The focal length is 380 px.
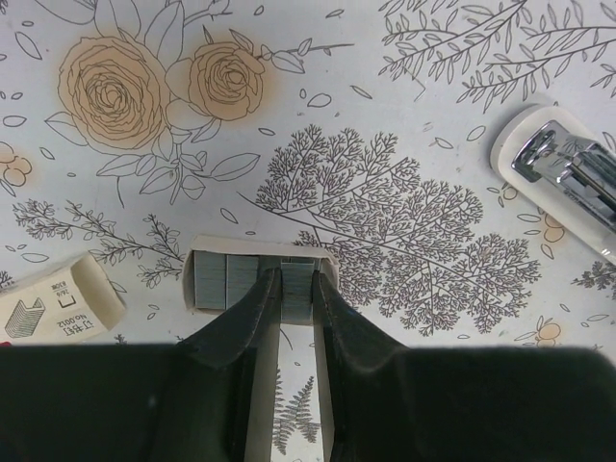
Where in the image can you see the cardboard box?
(58, 308)

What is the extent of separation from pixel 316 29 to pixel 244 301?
92 millimetres

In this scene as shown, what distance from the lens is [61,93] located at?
134 mm

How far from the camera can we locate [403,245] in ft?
0.521

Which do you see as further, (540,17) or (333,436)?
(540,17)

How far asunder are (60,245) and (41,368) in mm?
149

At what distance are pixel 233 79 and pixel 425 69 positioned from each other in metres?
0.067

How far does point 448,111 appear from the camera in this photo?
13.6 cm

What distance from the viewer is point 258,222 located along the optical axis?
0.154 meters

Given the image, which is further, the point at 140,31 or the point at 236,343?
the point at 140,31

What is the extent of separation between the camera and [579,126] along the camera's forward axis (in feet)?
0.423

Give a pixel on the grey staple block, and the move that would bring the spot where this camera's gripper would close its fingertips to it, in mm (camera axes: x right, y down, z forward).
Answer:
(231, 281), offset (-27, 1, 6)

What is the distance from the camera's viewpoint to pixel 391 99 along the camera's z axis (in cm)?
13.5

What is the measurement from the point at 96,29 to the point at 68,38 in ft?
0.035

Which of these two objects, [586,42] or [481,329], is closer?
[586,42]

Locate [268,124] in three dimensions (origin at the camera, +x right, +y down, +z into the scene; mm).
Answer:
(-12, -40, 138)

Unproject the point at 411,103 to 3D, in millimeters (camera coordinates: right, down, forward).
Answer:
(40, -47, 135)

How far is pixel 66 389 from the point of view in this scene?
0.103 ft

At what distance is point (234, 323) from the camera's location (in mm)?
90
